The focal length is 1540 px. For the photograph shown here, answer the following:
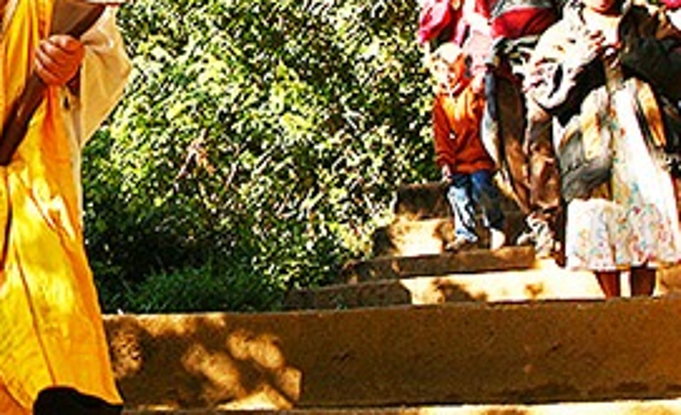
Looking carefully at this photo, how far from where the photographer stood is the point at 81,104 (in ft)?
12.3

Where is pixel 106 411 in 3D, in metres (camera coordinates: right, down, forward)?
(-0.54, 0.47, 3.53)

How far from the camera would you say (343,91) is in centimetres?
1367

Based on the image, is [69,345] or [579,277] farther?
[579,277]

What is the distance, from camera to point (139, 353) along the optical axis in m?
4.81

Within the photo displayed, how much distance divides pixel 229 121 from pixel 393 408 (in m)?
8.00

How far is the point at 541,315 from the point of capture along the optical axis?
15.3 feet

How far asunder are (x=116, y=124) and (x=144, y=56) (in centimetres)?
108

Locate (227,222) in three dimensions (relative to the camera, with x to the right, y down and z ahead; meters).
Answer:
(-0.84, 0.11, 11.44)

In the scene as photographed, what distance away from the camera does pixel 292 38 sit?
13.3 meters

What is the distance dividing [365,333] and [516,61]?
335 cm

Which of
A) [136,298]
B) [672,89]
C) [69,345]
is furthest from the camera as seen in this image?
[136,298]

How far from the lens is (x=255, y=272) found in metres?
10.1

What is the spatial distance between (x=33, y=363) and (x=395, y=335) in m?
1.55

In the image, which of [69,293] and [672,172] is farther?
[672,172]

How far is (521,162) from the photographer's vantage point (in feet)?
27.2

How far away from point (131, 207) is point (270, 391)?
19.6 feet

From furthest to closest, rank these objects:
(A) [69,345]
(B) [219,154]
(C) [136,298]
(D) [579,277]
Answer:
(B) [219,154] > (C) [136,298] > (D) [579,277] > (A) [69,345]

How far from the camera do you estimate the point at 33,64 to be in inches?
140

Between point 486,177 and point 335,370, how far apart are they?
15.6 feet

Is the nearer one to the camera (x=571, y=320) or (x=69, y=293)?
(x=69, y=293)

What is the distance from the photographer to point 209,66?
1200 centimetres

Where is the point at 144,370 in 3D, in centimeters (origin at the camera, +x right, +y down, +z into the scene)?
(-61, 51, 480)
